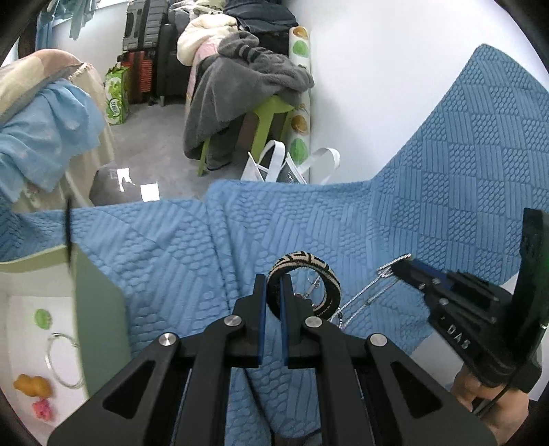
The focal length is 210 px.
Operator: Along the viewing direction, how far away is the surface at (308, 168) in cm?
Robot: ~59 cm
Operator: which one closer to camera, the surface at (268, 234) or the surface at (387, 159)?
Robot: the surface at (268, 234)
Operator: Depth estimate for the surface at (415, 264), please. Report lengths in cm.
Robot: ~15 cm
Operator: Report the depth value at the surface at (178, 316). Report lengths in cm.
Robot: ~19 cm
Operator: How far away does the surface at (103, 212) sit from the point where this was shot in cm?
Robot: ~22 cm
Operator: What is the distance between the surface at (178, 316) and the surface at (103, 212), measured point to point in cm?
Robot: ~18 cm
